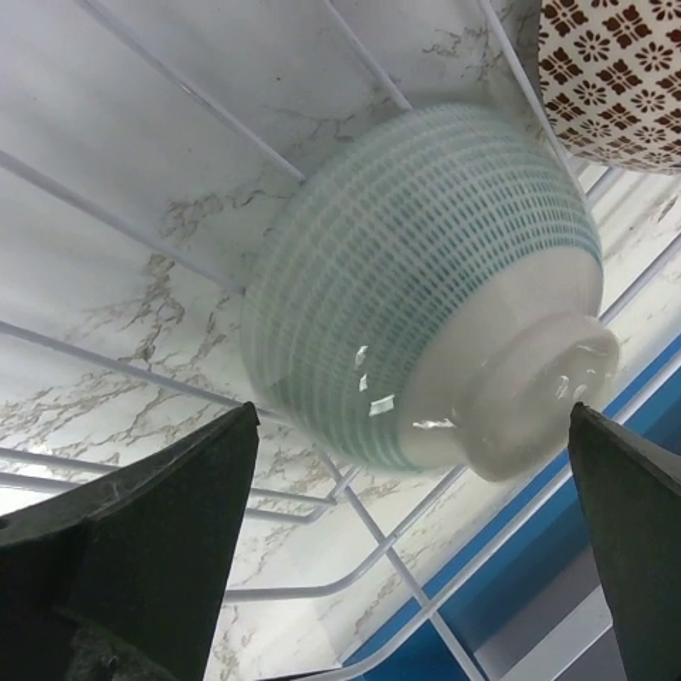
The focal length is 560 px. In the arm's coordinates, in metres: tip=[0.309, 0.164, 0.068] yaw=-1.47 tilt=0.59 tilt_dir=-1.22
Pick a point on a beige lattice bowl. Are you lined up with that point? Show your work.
Beige lattice bowl: at (661, 71)
Where the gripper would land: (316, 306)
Gap right in the picture ≈ 0.070 m
Gap up in the picture ≈ 0.076 m
Picture right, in the arm's axes = (cos(yaw), sin(yaw)) = (cos(-1.47), sin(-1.47)) = (0.101, -0.995)
Picture up, in the arm's axes = (-sin(yaw), cos(yaw)) = (0.995, 0.101)
Move = gap right × picture right + gap up × picture up = 0.070 × (0.101, -0.995) + 0.076 × (0.995, 0.101) = (0.083, -0.062) m
New position = tip + move = (0.309, 0.164) + (0.083, -0.062) = (0.392, 0.102) m
Distance to move = √(0.083² + (-0.062)²) = 0.104 m
Lined up (within 0.02 m)? 0.104 ≥ 0.02, so no
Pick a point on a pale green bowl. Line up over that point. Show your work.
Pale green bowl: at (420, 284)
Where the gripper would land: (316, 306)
Gap right in the picture ≈ 0.004 m
Gap up in the picture ≈ 0.042 m
Picture right, in the arm's axes = (cos(yaw), sin(yaw)) = (cos(-1.47), sin(-1.47)) = (0.101, -0.995)
Picture up, in the arm's axes = (-sin(yaw), cos(yaw)) = (0.995, 0.101)
Move = gap right × picture right + gap up × picture up = 0.004 × (0.101, -0.995) + 0.042 × (0.995, 0.101) = (0.042, 0.000) m
New position = tip + move = (0.309, 0.164) + (0.042, 0.000) = (0.351, 0.164) m
Distance to move = √(0.042² + 0.000²) = 0.042 m
Already lined up (within 0.02 m)? 0.042 ≥ 0.02, so no
